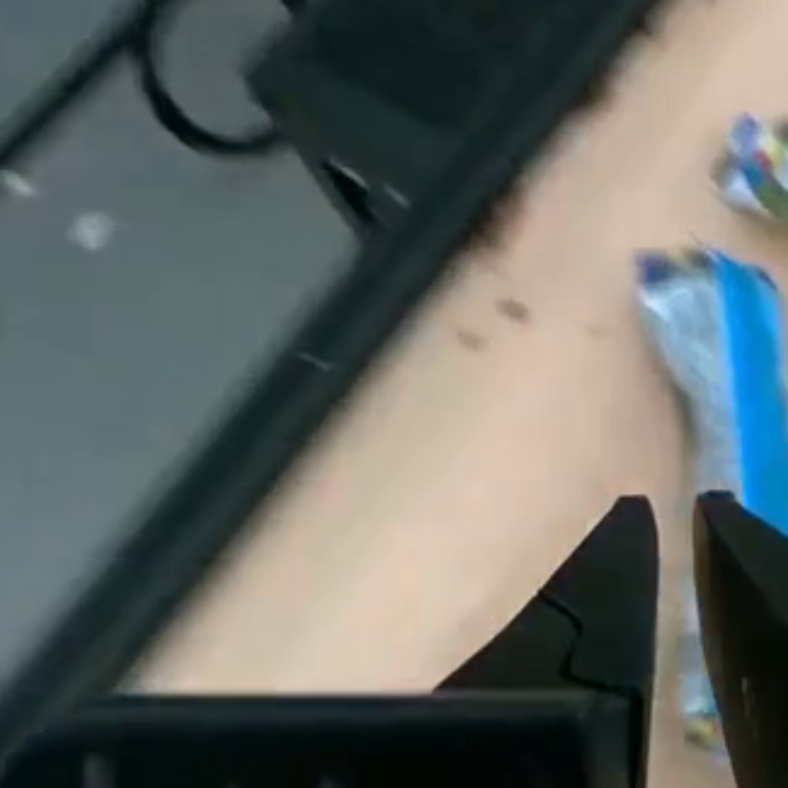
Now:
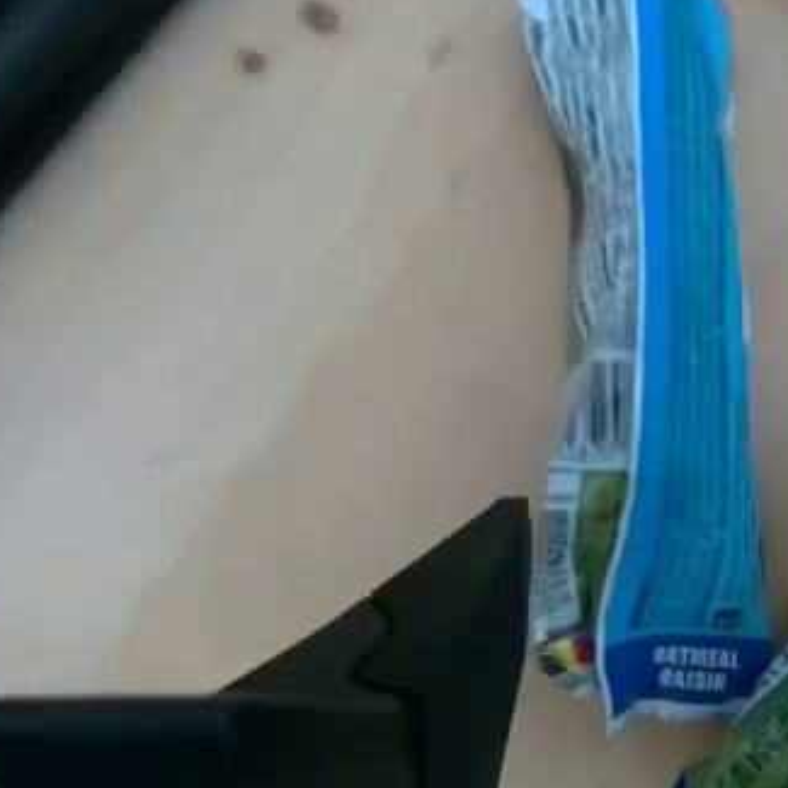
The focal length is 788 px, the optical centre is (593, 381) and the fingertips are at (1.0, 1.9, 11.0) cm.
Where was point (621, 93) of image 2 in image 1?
[715, 362]
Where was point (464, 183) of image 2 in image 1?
[614, 417]
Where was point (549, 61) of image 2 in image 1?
[667, 340]
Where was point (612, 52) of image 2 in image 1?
[707, 337]
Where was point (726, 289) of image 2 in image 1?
out of view
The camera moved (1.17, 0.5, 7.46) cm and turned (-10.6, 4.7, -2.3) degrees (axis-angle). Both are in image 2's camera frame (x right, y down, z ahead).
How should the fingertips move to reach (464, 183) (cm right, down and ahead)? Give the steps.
Same point in image 1: (614, 417)
Lens distortion: small
Without the rotation = (614, 417) rotated by (10.6, -4.7, 2.3) degrees = (551, 270)
Disparity in x = 551 - 464 = 87 px
Pixels from centre = 551 - 593 = -42 px
Depth = (focal length · move right - pixels from centre · move ahead) / disparity = (788 · 1.17 - (-42) · 7.46) / 87 = (921.96 - (-313.32)) / 87 = 1235.28 / 87 = 14.2 cm
Right of the camera = (x - centre x) · depth / focal length = (464 - 593) · 14.2 / 788 = -2.3 cm
Down from the camera = (y - centre y) · depth / focal length = (183 - 381) · 14.2 / 788 = -3.6 cm
From the fingertips = (right, down, depth) - fingertips = (-2.3, -3.6, 14.2) - (1.0, 1.9, 11.0) = (-3.3, -5.5, 3.2) cm
If I closed now, would that point be between the fingertips? no
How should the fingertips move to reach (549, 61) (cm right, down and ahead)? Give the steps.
Same point in image 1: (667, 340)
Lens distortion: small
Without the rotation = (667, 340) rotated by (10.6, -4.7, 2.3) degrees = (608, 193)
Disparity in y = 193 - 61 = 132 px
Pixels from centre = 193 - 381 = -188 px
Depth = (focal length · move down - pixels from centre · move ahead) / disparity = (788 · 0.5 - (-188) · 7.46) / 132 = (394 - (-1402.48)) / 132 = 1796.48 / 132 = 13.6 cm
Right of the camera = (x - centre x) · depth / focal length = (549 - 593) · 13.6 / 788 = -0.8 cm
Down from the camera = (y - centre y) · depth / focal length = (61 - 381) · 13.6 / 788 = -5.5 cm
From the fingertips = (right, down, depth) - fingertips = (-0.8, -5.5, 13.6) - (1.0, 1.9, 11.0) = (-1.8, -7.4, 2.6) cm
If I closed now, would that point be between the fingertips? no
